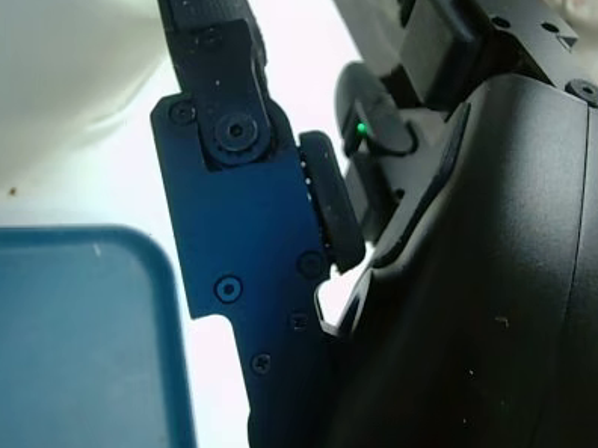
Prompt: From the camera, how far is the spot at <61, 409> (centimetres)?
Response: 23 cm

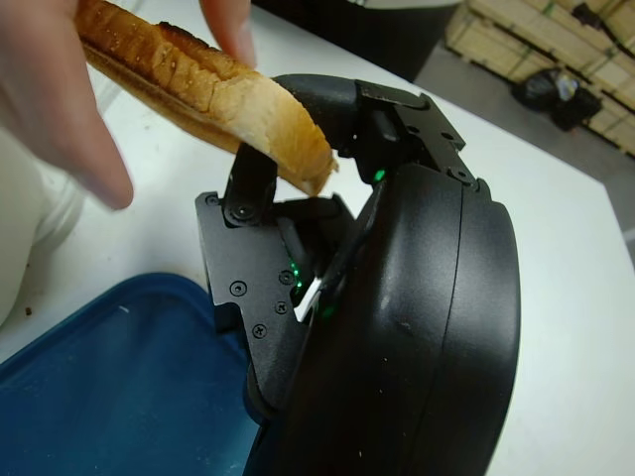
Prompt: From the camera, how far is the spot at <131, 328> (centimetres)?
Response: 17 cm

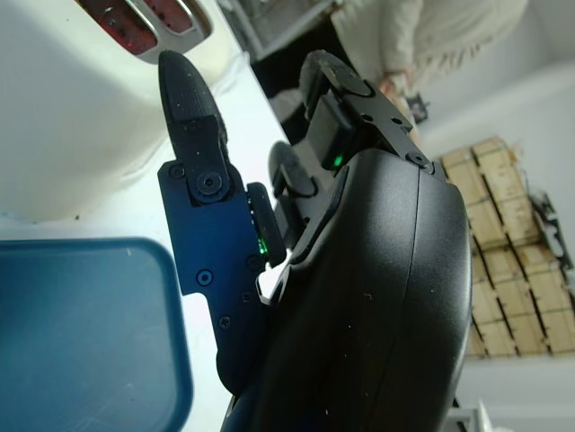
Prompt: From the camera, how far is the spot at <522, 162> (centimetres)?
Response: 250 cm

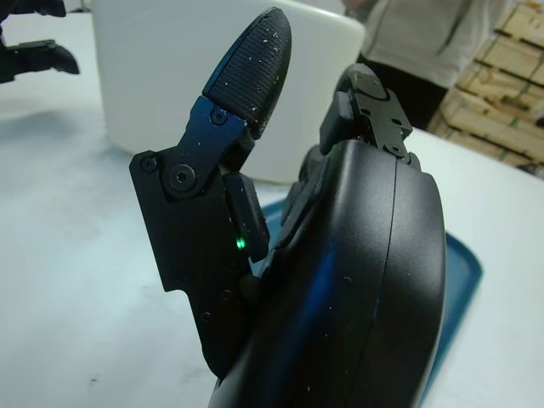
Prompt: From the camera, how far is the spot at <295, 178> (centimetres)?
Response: 28 cm

